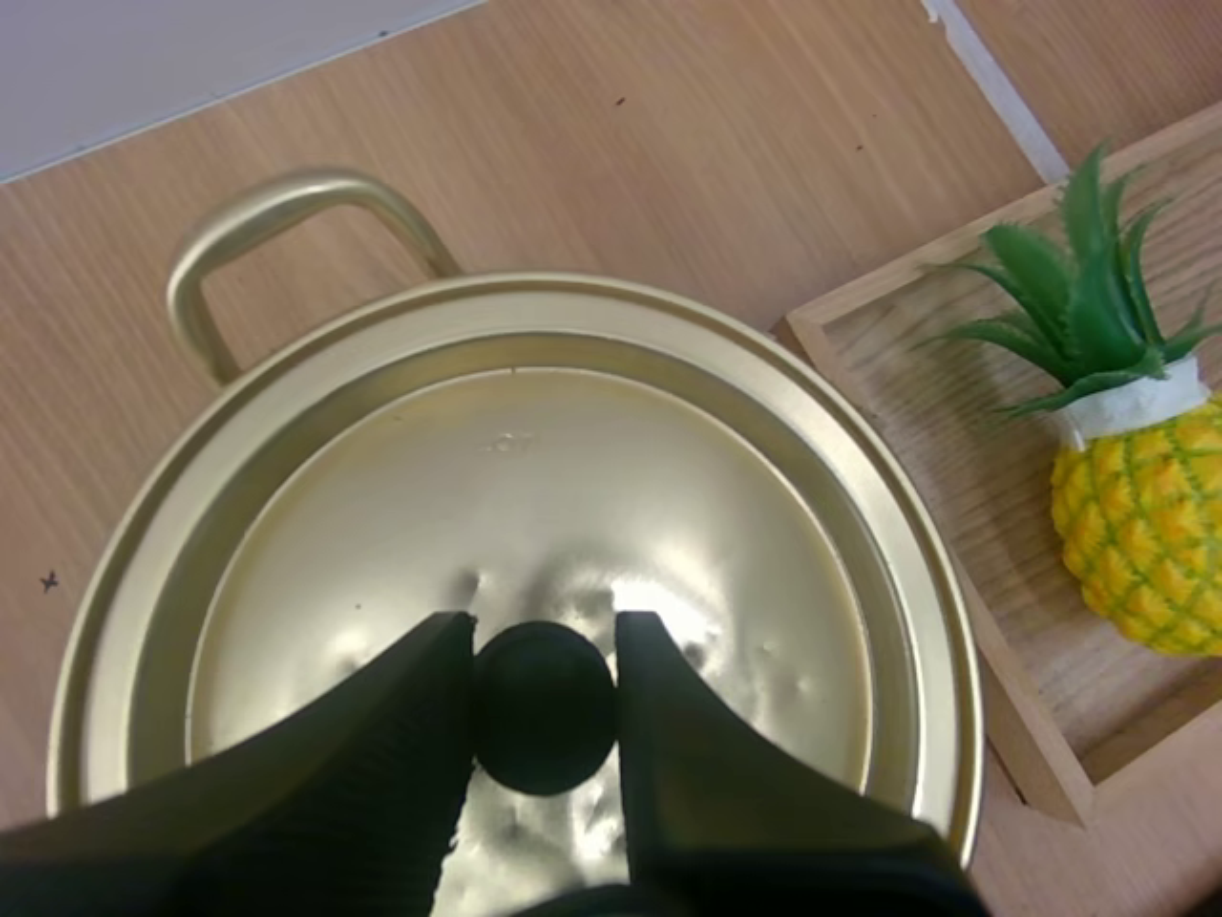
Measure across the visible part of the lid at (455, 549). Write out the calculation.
Real span ≈ 16.1 cm
Edges: (120, 532), (951, 575)
Span in pixels = √((951 − 120)² + (575 − 532)²) = 832 px
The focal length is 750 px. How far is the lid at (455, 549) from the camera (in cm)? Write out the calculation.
Distance from the camera = focal length × real span / span in pixels = 750 × 16.1 / 832 = 14.5 cm
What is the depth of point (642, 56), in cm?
25.2
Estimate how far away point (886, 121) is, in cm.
25.8
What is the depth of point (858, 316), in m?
0.231
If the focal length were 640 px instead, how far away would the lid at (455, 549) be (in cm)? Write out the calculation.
Distance from the camera = focal length × real span / span in pixels = 640 × 16.1 / 832 = 12.4 cm
